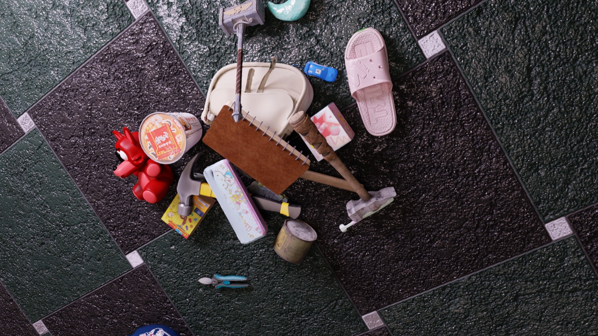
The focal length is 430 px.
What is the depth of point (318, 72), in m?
0.94
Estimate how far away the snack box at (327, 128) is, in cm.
98.4
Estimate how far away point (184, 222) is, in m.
1.13
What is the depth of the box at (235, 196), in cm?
104.3
